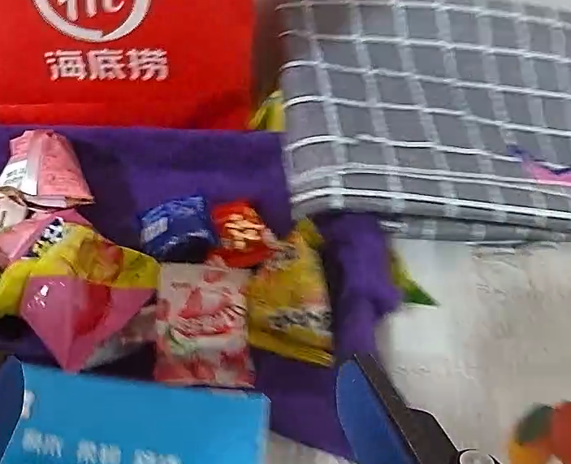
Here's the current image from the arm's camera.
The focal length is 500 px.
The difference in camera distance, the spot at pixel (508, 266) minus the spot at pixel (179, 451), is 6.5in.
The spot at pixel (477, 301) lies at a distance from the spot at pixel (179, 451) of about 9.6in.
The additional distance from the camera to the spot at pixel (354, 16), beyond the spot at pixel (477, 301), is 2.5in.
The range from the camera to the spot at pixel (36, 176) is 12.4in.
